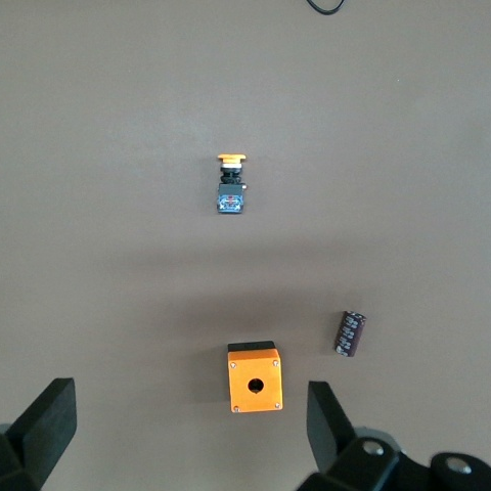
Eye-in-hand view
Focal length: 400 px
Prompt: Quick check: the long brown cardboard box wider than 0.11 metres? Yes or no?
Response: not found

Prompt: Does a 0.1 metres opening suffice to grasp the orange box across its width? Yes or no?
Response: yes

